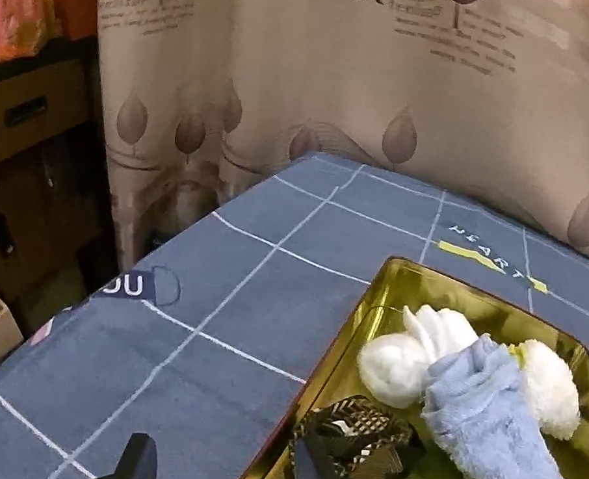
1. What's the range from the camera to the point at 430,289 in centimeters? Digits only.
28.1
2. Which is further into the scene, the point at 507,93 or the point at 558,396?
point at 507,93
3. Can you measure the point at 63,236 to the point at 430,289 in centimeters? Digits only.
74.4
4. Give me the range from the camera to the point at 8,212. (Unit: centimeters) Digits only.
60.6
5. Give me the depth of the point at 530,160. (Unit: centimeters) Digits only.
45.9
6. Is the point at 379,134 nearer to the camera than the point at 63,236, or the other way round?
point at 379,134
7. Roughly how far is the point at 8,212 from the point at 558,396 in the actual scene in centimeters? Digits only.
81.7
